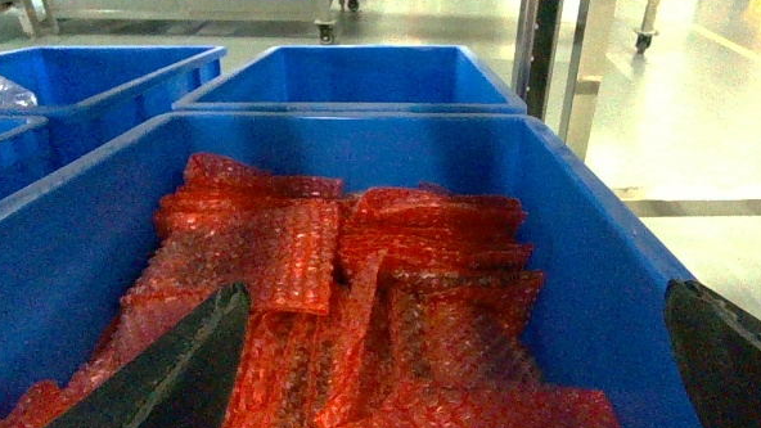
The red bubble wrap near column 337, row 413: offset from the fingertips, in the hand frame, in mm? 44 mm left / 147 mm down / 82 mm forward
